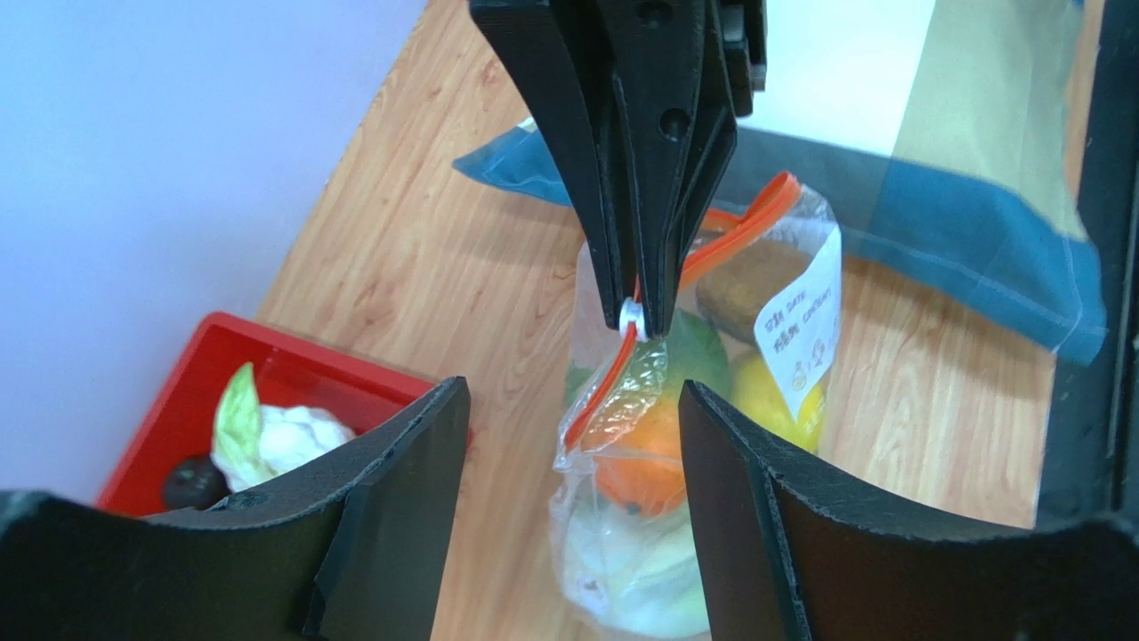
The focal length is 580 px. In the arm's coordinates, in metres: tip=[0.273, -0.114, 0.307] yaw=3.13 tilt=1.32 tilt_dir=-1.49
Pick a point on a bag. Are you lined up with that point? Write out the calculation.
Bag: at (749, 344)
Spot straight below the gripper: (633, 448)
Offset right in the image ~ 0.041 m
Offset up in the image ~ 0.046 m
Image right, in the arm's axes = (cos(yaw), sin(yaw)) = (cos(3.13), sin(3.13)) = (-1.000, 0.012)
Image up, in the arm's axes = (-sin(yaw), cos(yaw)) = (-0.012, -1.000)
Move = offset right * image right + offset up * image up = 0.041 * (-1.000, 0.012) + 0.046 * (-0.012, -1.000) = (-0.042, -0.046) m
New position = tip + move = (0.273, -0.114) + (-0.042, -0.046) = (0.231, -0.160) m
Length of the move = sqrt((-0.042)**2 + (-0.046)**2) = 0.062 m
Lined up (within 0.02 m)? 0.062 >= 0.02, so no
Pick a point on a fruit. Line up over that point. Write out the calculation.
Fruit: at (757, 397)
Spot straight below the gripper: (633, 448)
Offset right in the image ~ 0.042 m
Offset up in the image ~ 0.028 m
Image right, in the arm's axes = (cos(yaw), sin(yaw)) = (cos(3.13), sin(3.13)) = (-1.000, 0.012)
Image up, in the arm's axes = (-sin(yaw), cos(yaw)) = (-0.012, -1.000)
Move = offset right * image right + offset up * image up = 0.042 * (-1.000, 0.012) + 0.028 * (-0.012, -1.000) = (-0.042, -0.027) m
New position = tip + move = (0.273, -0.114) + (-0.042, -0.027) = (0.231, -0.141) m
Length of the move = sqrt((-0.042)**2 + (-0.027)**2) = 0.050 m
Lined up before the move (within 0.02 m)? 0.050 >= 0.02, so no
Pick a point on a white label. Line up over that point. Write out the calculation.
White label: at (796, 323)
Spot straight below the gripper: (633, 448)
Offset right in the image ~ 0.061 m
Offset up in the image ~ 0.060 m
Image right, in the arm's axes = (cos(yaw), sin(yaw)) = (cos(3.13), sin(3.13)) = (-1.000, 0.012)
Image up, in the arm's axes = (-sin(yaw), cos(yaw)) = (-0.012, -1.000)
Move = offset right * image right + offset up * image up = 0.061 * (-1.000, 0.012) + 0.060 * (-0.012, -1.000) = (-0.062, -0.059) m
New position = tip + move = (0.273, -0.114) + (-0.062, -0.059) = (0.211, -0.173) m
Length of the move = sqrt((-0.062)**2 + (-0.059)**2) = 0.086 m
Lined up before the move (within 0.02 m)? 0.086 >= 0.02, so no
